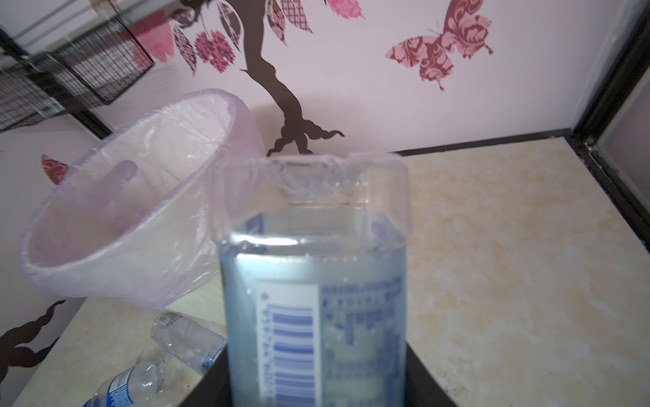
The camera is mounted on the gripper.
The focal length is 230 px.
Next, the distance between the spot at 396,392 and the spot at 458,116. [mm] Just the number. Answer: 578
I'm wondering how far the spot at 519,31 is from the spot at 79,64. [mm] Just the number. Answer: 922
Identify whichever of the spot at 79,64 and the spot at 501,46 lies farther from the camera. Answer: spot at 79,64
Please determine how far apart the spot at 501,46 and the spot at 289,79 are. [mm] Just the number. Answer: 410
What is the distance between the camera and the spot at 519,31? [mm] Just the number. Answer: 393
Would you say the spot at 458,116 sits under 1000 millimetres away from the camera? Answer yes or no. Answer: yes
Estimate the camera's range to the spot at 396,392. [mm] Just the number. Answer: 61
